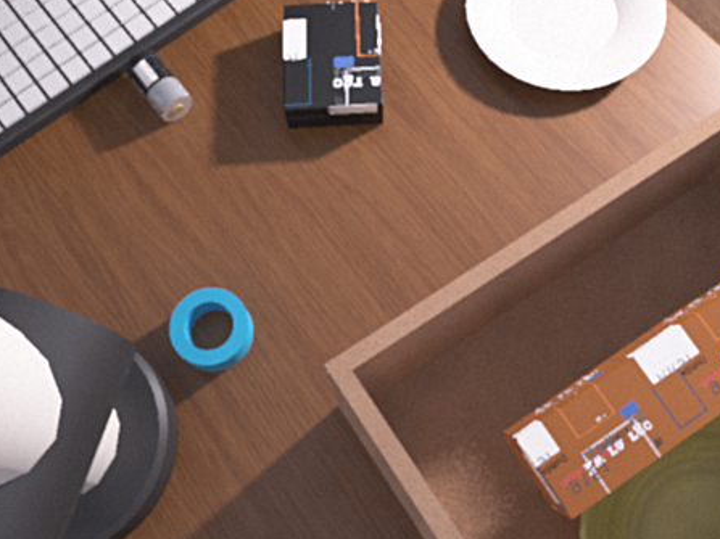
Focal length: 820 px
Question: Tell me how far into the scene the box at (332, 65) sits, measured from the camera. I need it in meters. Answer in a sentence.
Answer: The box at (332, 65) is at a depth of 0.572 metres.

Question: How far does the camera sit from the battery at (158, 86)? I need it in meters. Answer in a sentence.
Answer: The range from the camera to the battery at (158, 86) is 0.574 metres.

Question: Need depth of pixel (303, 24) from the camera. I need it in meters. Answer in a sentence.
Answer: From the viewpoint of this photo, pixel (303, 24) is 0.583 metres away.

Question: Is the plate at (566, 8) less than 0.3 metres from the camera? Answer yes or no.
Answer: no

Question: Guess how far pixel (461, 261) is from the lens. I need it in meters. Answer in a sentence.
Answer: Pixel (461, 261) appears at a camera distance of 0.552 metres.

